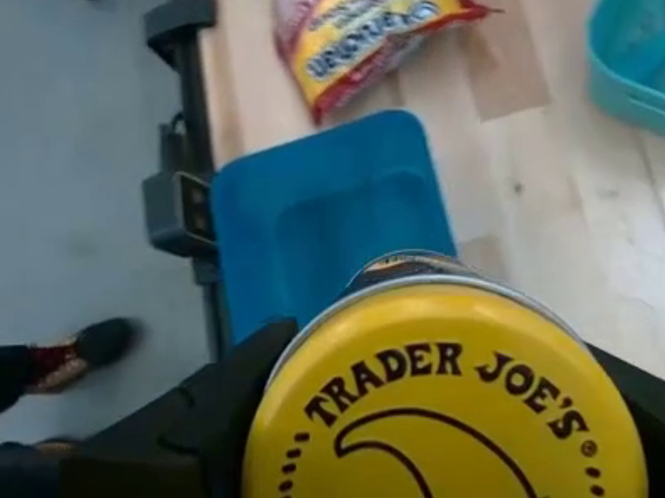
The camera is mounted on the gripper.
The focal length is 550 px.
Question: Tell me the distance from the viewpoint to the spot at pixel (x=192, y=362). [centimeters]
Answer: 129.1

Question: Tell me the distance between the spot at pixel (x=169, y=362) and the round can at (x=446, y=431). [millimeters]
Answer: 1329

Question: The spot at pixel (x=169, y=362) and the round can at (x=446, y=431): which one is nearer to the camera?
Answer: round can at (x=446, y=431)

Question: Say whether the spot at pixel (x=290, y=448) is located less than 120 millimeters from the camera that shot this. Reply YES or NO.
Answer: YES

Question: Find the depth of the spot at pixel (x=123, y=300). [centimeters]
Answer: 137.2

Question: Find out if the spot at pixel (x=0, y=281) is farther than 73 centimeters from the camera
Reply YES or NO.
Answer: YES

